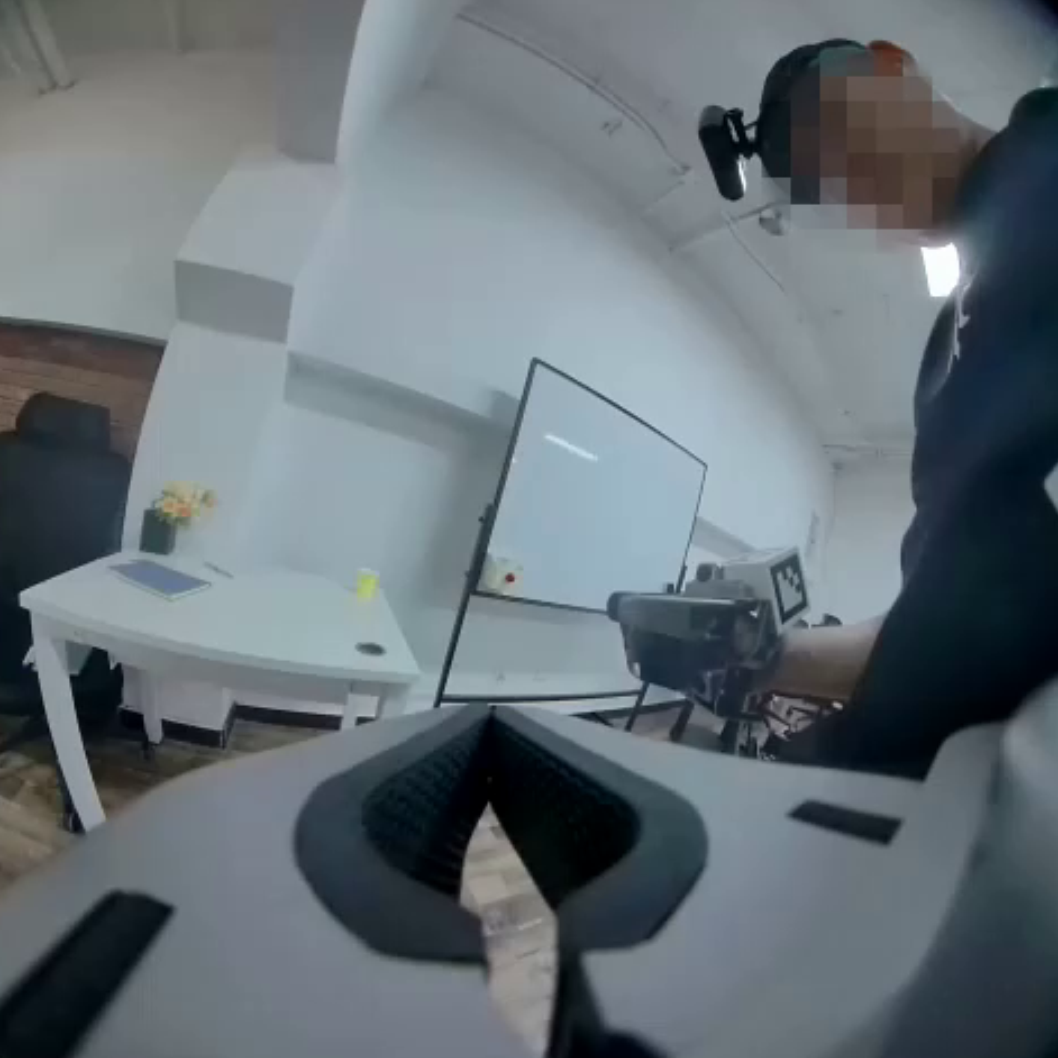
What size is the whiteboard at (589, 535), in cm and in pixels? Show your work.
Physical span ≈ 85.7 cm
Edge pixels: (572, 605), (621, 409)
Apparent span = √((621 - 572)² + (605 - 409)²) = 202 px
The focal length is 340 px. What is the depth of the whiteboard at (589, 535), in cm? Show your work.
Distance = focal length · physical span / apparent span = 340 · 85.7 / 202 = 144.2 cm
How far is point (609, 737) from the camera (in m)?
0.086
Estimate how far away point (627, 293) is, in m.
1.443
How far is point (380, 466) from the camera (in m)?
1.260
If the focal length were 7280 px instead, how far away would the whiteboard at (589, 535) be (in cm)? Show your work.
Distance = focal length · physical span / apparent span = 7280 · 85.7 / 202 = 3088.6 cm
